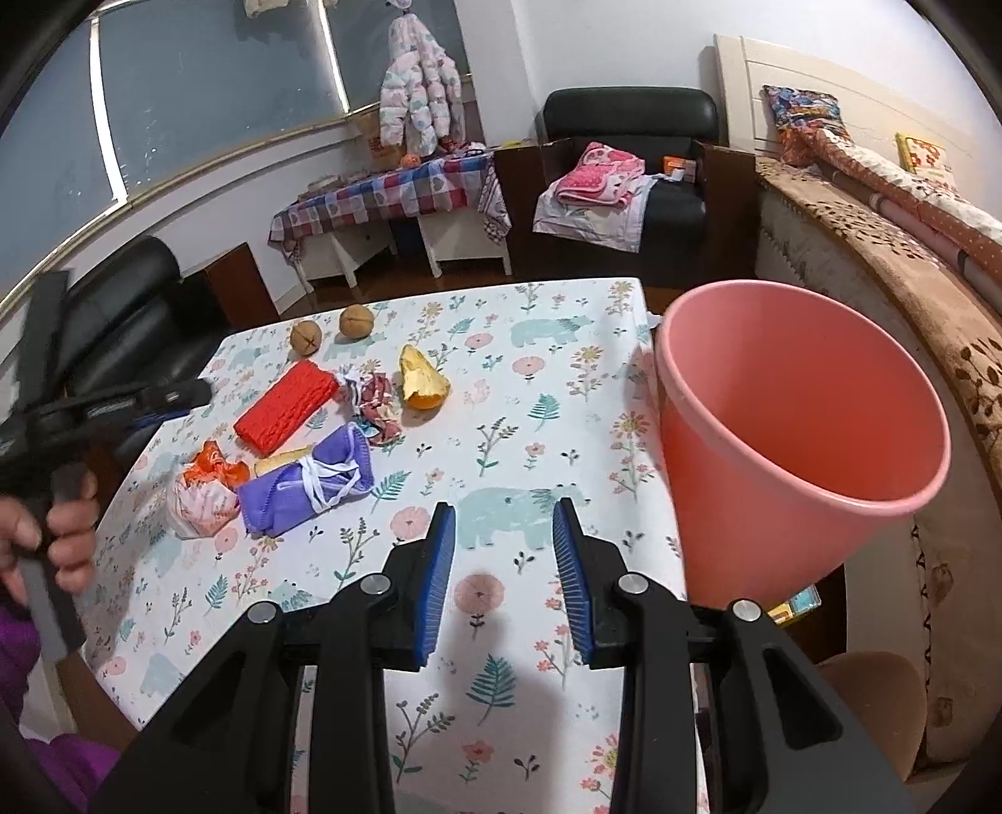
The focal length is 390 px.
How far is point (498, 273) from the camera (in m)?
1.58
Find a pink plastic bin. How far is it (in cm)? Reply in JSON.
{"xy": [802, 439], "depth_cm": 28.2}
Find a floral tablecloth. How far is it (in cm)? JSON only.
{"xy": [532, 402], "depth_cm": 25.1}
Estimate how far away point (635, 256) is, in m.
1.21
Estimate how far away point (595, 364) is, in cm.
26.4
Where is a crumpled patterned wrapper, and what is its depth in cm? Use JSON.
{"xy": [376, 402], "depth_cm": 25.5}
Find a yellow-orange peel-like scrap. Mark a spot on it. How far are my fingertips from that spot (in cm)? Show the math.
Where the fingertips would meet: pixel (506, 519), depth: about 12.9 cm
Yellow-orange peel-like scrap: pixel (423, 380), depth: about 27.7 cm
Forward = object depth - fingertip depth = 27.7 - 12.9 = 14.8 cm
Right of the fingertips: about -5.9 cm
Down from the fingertips: about -6.0 cm
Total distance = sqrt(forward^2 + right^2 + down^2) = sqrt(14.8^2 + (-5.9)^2 + (-6.0)^2) = 17.0 cm
